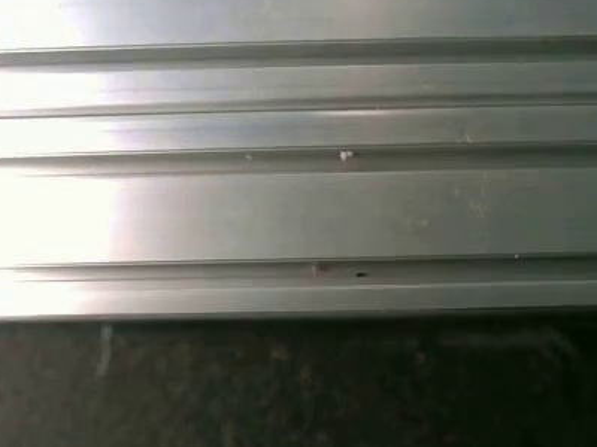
how far the ribbed metal table at pixel (x=348, y=203) from point (x=230, y=189)
Round it. Answer: Roughly 4 cm.
How far into the scene is point (x=379, y=204), counting from the camera? Round it. Answer: Roughly 21 cm.
depth from camera for the ribbed metal table at pixel (x=348, y=203)
Round it. Answer: Roughly 21 cm.
